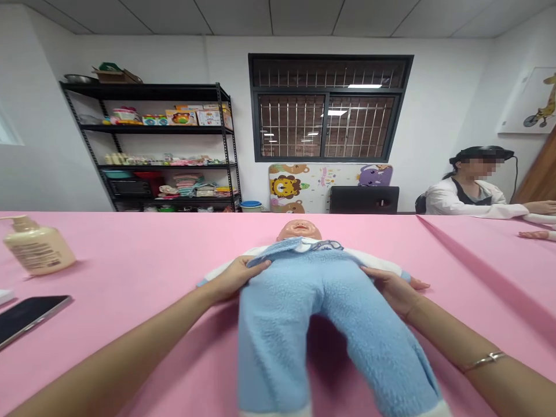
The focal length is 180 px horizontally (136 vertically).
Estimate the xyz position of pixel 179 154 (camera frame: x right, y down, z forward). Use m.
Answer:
(-1.162, -0.850, 2.247)

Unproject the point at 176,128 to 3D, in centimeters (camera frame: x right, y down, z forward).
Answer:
(-109.0, -115.3, 205.6)

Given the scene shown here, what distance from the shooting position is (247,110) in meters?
2.08

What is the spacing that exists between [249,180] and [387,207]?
192.5 centimetres

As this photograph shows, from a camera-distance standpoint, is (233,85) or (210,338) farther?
(233,85)

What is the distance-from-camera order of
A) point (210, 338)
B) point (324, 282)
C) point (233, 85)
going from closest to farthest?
point (324, 282), point (210, 338), point (233, 85)

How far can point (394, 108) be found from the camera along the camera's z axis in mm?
2059

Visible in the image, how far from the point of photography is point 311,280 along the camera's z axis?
0.23 meters

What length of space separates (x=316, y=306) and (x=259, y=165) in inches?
86.82

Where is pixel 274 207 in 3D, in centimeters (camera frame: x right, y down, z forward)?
(-4.2, -1.3, 238.7)

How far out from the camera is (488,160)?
93.6 centimetres

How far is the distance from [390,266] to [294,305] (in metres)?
0.26

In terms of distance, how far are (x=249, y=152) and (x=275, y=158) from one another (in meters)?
0.33

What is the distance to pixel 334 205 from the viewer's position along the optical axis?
7.968ft

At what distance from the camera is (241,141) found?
2185 mm

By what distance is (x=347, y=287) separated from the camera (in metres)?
0.23

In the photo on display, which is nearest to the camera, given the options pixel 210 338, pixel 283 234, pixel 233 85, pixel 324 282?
pixel 324 282

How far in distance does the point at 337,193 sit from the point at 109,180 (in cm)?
297.4

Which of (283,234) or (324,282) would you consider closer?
(324,282)

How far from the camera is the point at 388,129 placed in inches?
86.78

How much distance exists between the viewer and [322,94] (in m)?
1.99

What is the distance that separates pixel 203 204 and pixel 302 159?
146.6 cm
